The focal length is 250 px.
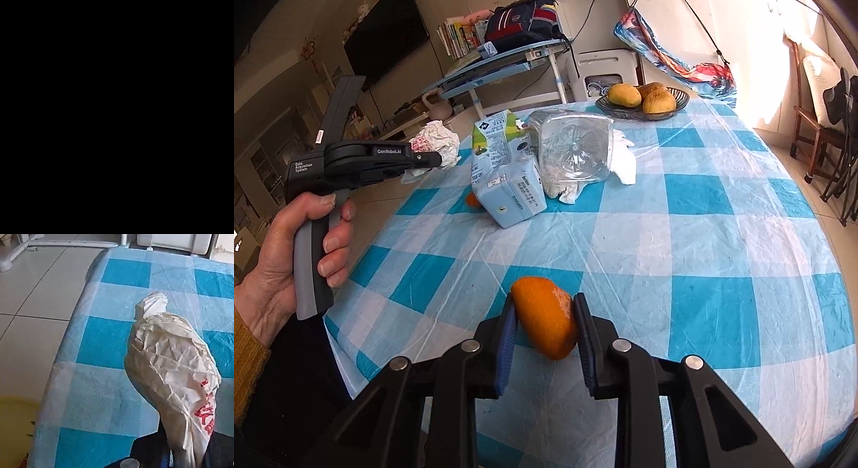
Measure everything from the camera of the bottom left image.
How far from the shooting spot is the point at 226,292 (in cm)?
27.1

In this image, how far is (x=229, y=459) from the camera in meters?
0.076

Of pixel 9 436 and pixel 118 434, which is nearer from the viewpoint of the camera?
pixel 118 434

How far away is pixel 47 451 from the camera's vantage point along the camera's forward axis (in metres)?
0.156

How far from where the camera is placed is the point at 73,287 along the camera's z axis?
1.008m

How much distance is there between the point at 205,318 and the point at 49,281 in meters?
0.934

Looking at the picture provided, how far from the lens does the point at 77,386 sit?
190 millimetres

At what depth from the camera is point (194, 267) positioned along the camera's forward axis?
30.5 centimetres

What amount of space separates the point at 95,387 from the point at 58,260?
1.117m

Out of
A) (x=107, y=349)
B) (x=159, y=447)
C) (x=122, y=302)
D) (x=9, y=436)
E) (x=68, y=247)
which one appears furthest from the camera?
(x=68, y=247)

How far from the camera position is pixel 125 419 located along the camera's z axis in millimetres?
173

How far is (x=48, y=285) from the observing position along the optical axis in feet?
3.354

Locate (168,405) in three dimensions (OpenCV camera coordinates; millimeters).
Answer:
(19, 20, 90)

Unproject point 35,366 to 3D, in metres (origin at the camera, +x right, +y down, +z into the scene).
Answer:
(-0.257, 0.045, 0.746)

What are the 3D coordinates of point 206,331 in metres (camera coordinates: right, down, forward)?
(0.086, -0.019, 0.231)

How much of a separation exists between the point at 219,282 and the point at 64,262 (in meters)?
1.000

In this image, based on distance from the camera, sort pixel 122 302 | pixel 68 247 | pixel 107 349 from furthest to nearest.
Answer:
pixel 68 247, pixel 122 302, pixel 107 349

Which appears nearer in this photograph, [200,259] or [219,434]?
[219,434]

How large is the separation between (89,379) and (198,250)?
3.719 feet

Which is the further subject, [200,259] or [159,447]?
[200,259]

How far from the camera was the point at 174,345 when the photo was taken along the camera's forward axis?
0.324ft

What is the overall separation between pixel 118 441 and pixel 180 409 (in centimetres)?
8.7

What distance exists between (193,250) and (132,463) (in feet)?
4.040
